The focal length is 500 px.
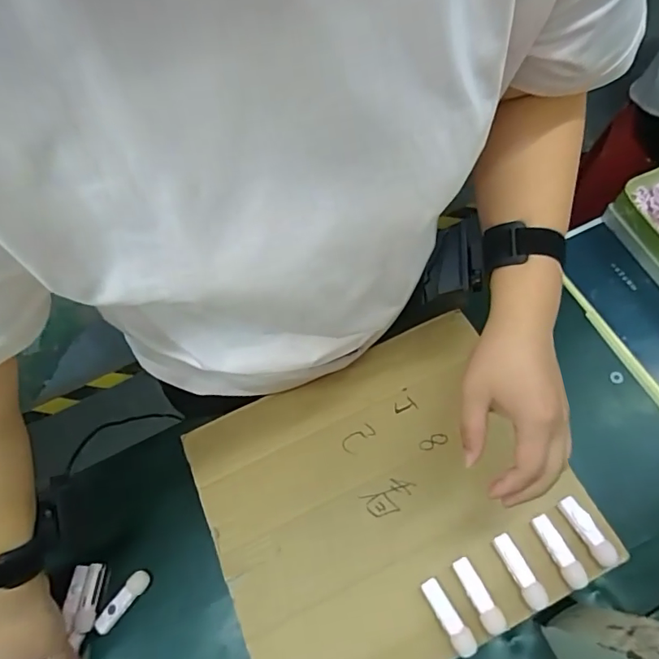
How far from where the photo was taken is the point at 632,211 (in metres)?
0.641

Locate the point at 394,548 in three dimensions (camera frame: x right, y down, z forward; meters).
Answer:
(0.062, 0.209, 0.474)

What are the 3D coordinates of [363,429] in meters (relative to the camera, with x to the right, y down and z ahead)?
(0.037, 0.107, 0.534)

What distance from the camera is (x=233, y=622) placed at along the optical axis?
0.531 meters

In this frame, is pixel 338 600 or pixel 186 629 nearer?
pixel 338 600

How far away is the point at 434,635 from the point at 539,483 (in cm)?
18.2

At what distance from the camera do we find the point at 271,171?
242 mm

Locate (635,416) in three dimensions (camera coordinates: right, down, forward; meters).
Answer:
(0.357, 0.101, 0.571)

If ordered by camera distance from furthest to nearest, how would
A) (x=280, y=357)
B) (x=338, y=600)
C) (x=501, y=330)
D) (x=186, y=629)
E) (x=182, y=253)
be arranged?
(x=186, y=629), (x=338, y=600), (x=280, y=357), (x=501, y=330), (x=182, y=253)

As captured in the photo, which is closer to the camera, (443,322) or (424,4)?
(424,4)

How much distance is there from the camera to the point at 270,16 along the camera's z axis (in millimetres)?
194

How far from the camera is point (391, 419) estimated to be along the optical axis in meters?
0.536

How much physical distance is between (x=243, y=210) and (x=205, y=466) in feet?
1.178

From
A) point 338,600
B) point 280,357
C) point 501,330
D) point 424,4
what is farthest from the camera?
point 338,600

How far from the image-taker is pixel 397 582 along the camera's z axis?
0.458m

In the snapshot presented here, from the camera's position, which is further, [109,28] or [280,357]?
[280,357]

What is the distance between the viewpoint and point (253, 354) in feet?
1.360

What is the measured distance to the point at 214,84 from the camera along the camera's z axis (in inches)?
8.06

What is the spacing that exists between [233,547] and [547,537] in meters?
0.298

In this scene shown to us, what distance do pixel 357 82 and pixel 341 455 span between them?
38.7 centimetres

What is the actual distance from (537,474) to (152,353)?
401mm

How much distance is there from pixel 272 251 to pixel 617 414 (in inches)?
19.62

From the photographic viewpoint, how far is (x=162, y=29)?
18.4 centimetres
